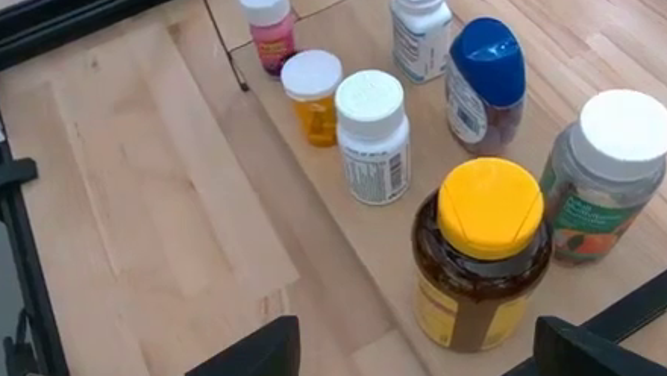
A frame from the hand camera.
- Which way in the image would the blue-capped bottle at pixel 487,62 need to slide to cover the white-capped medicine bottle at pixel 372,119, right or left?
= left
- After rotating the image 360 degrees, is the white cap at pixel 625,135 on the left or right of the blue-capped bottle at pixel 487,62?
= right
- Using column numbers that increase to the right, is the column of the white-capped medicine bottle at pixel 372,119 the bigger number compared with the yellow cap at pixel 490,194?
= no
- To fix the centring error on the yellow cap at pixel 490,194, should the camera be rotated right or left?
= right
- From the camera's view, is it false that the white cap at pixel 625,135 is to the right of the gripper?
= no
